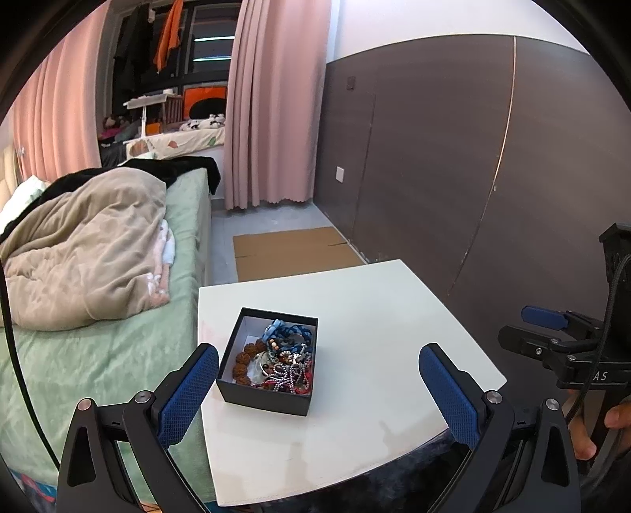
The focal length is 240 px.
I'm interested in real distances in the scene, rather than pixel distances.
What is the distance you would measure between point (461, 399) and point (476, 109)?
33.87 inches

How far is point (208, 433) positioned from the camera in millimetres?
217

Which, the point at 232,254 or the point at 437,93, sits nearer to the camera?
the point at 437,93

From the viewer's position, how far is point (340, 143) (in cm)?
138.8

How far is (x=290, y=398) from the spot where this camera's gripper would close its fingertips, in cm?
13.7

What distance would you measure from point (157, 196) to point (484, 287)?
1.09 metres

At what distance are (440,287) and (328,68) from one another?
5.455ft

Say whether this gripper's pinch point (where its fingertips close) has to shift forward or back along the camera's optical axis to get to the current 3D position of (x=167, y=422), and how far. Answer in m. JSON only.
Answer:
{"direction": "back", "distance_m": 0.074}

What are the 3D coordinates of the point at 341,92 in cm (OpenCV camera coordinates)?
(15.6, -116.5, 123.1)

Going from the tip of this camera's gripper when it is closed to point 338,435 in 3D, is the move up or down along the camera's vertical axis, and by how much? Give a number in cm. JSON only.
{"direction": "down", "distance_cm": 15.2}

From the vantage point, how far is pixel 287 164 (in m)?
1.63

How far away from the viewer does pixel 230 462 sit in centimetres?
19.3

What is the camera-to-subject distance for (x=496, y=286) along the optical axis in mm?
603

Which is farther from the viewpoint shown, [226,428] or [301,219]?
[301,219]

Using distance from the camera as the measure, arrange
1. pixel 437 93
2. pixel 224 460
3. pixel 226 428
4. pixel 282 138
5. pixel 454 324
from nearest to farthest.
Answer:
1. pixel 224 460
2. pixel 226 428
3. pixel 454 324
4. pixel 437 93
5. pixel 282 138

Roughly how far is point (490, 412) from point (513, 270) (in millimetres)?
708

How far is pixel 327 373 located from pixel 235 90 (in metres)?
1.63

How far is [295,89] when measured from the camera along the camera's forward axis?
1295 millimetres

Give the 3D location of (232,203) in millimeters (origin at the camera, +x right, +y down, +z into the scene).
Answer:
(-614, -513, 1618)

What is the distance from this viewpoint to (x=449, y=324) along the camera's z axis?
38.9 cm

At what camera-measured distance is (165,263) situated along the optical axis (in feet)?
1.48

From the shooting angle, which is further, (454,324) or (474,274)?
(474,274)

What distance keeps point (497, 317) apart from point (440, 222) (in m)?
0.40

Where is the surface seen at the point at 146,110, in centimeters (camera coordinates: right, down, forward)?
(-126.2, -121.5, 114.6)

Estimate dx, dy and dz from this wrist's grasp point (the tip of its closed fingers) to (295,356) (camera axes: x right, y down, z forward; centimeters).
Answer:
(-2.6, 6.4, 15.1)

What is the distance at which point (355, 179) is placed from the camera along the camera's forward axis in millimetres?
1303

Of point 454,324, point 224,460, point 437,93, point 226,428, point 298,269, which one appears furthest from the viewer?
point 298,269
